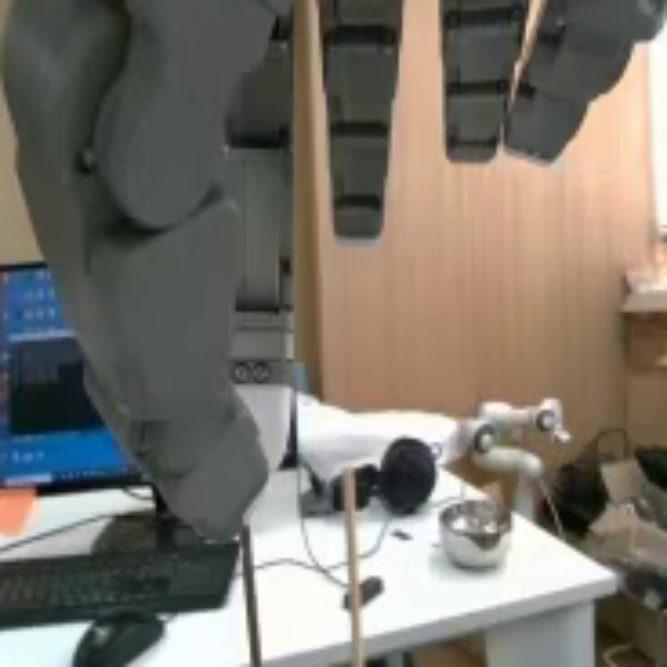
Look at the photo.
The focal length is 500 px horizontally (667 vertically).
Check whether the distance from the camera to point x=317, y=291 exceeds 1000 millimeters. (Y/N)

Y.

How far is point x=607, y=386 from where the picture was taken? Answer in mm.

About 2954 millimeters.

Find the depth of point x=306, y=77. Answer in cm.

Approximately 260.9 centimeters.

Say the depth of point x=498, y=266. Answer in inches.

It's 110.0 inches away.

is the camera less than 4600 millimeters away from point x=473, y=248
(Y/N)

Y.

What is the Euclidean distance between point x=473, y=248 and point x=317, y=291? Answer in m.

The distance is about 0.892 meters.

